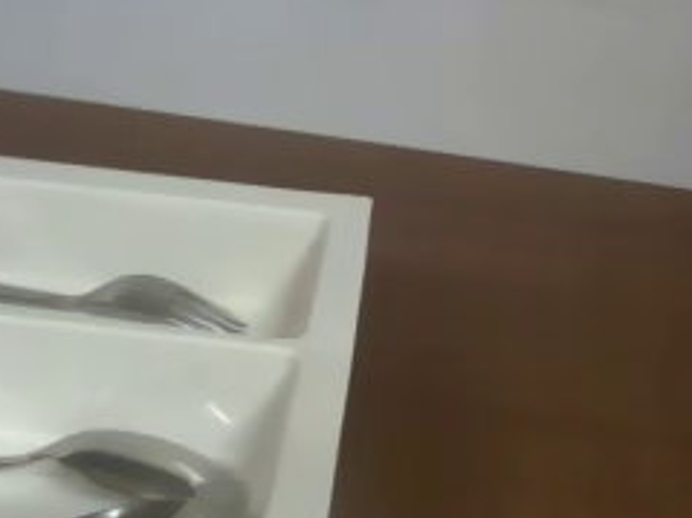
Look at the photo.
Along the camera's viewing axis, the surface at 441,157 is 24.6 inches out.
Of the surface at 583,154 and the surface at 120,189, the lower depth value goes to the surface at 120,189.
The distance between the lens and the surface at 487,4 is 22.7 inches.
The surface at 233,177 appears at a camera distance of 22.4 inches.
